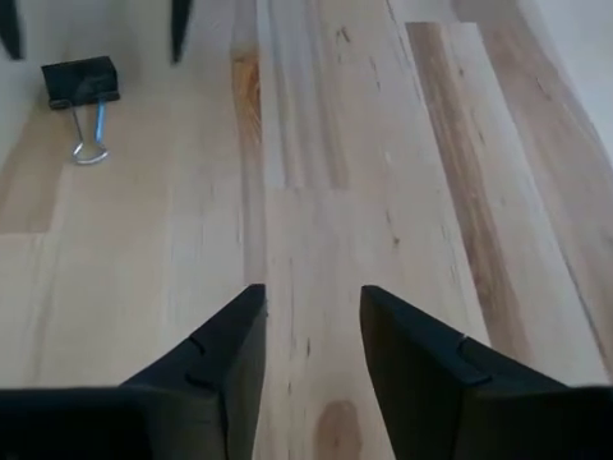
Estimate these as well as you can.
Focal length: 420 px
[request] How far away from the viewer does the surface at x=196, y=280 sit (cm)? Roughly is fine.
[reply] approximately 17 centimetres
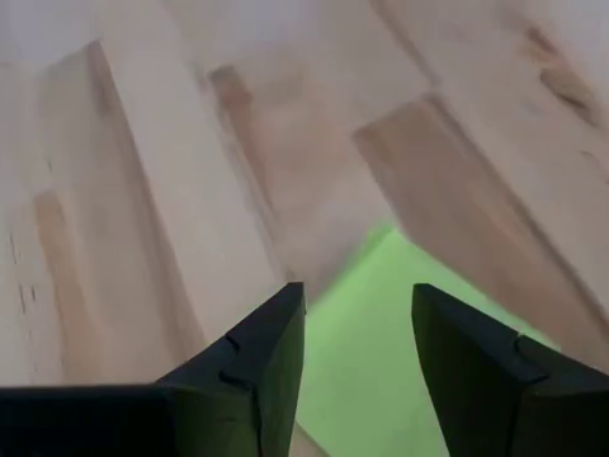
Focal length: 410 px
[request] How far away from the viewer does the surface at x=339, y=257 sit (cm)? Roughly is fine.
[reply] approximately 16 centimetres
